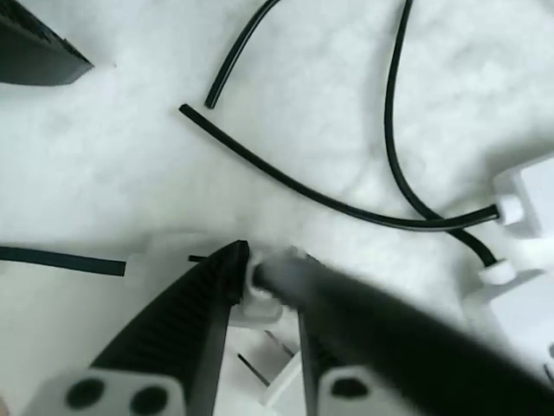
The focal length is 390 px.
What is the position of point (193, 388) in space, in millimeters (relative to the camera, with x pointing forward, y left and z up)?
(79, 18, -36)

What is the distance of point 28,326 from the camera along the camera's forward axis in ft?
0.447

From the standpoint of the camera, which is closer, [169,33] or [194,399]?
[194,399]

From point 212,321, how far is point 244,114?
84 millimetres

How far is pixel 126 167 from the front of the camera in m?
0.147

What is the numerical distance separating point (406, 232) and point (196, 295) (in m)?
0.083

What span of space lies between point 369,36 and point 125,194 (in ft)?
0.377

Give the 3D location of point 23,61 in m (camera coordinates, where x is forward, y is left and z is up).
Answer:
(0.106, 0.072, 0.040)

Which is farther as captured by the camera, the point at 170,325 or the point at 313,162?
the point at 313,162

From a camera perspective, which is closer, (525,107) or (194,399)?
(194,399)

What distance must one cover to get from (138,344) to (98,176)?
81 mm

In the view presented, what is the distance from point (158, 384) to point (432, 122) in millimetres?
134

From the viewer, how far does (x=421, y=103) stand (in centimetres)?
15.6

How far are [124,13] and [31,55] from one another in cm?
6.2

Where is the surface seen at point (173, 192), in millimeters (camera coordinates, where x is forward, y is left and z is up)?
(146, 42, 6)

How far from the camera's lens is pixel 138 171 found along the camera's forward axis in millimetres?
147

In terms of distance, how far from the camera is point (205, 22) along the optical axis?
0.158 metres

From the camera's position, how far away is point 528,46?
163mm

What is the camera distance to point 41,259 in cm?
13.9

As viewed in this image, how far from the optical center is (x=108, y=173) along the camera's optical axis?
0.480 ft

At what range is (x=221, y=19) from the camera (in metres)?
0.158
